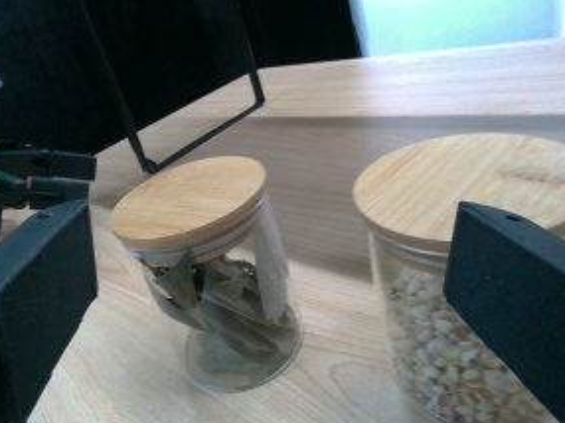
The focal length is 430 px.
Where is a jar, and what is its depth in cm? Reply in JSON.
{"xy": [194, 224], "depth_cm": 15.3}
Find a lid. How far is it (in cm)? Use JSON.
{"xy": [520, 172], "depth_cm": 12.6}
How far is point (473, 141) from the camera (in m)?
0.151
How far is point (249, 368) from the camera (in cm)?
18.2
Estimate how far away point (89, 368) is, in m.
0.227
